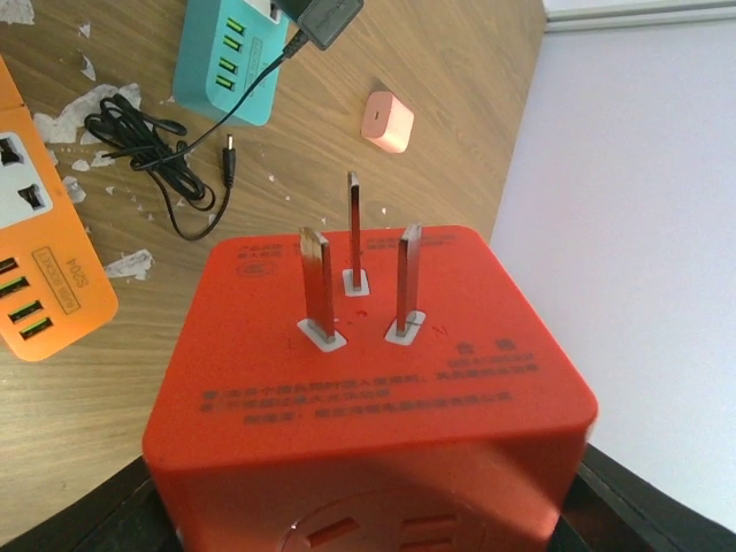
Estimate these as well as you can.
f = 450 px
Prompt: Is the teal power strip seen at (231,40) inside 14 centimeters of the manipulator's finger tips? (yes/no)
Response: no

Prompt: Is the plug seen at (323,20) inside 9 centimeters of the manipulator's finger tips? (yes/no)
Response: no

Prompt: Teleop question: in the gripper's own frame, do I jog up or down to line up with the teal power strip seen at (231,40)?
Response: up

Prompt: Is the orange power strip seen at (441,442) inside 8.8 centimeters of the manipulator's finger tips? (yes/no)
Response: yes

